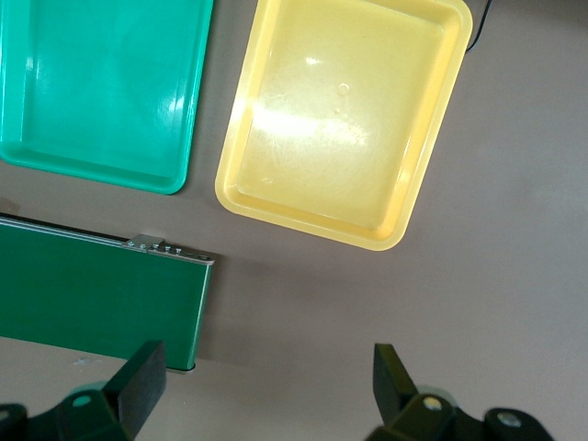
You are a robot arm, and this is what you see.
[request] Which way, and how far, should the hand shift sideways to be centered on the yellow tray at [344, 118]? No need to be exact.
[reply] 8 centimeters to the right
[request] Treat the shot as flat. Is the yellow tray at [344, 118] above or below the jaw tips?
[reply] above
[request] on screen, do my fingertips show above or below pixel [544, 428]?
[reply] above
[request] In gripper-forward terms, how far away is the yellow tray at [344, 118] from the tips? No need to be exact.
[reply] ~34 centimeters
